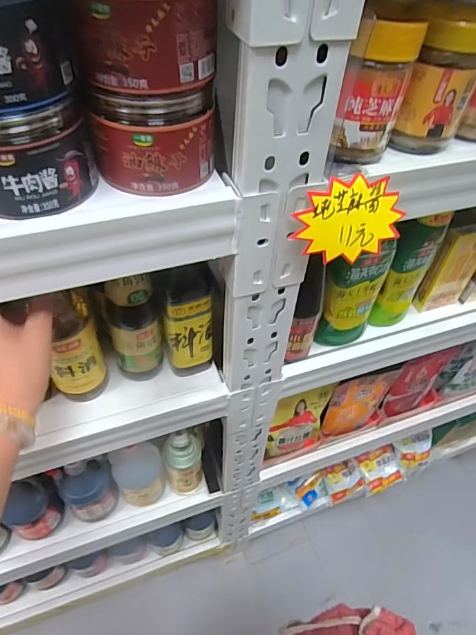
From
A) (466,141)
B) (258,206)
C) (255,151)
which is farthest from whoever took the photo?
(466,141)

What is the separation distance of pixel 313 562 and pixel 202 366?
105.6cm

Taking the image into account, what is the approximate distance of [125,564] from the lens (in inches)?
42.86

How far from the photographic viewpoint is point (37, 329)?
0.371 meters

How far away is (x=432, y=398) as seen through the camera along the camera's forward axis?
0.996 m

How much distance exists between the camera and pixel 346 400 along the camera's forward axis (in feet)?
2.712

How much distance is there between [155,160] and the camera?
0.323m

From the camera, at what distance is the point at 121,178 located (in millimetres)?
340

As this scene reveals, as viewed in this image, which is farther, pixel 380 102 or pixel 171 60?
pixel 380 102

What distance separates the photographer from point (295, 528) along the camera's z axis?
1372 mm

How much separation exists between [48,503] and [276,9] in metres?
0.783

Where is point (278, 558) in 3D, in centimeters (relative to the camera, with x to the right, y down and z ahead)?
(12.6, 75.2, 132.6)

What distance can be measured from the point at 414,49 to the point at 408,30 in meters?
0.016

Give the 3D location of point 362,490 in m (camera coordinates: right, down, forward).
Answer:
(0.369, 0.513, 1.265)

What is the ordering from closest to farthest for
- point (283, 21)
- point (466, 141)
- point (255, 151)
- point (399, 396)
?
point (283, 21) < point (255, 151) < point (466, 141) < point (399, 396)

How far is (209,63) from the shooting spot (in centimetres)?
30.0

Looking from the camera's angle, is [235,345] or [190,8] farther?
[235,345]

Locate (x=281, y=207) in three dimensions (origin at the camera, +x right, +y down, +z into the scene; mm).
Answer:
(38, -95, 369)

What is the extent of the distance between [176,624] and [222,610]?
0.439 ft

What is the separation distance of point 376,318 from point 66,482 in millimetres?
571

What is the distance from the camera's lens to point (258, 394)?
1.968ft

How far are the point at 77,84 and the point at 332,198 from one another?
215 mm

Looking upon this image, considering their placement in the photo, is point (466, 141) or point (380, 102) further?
point (466, 141)
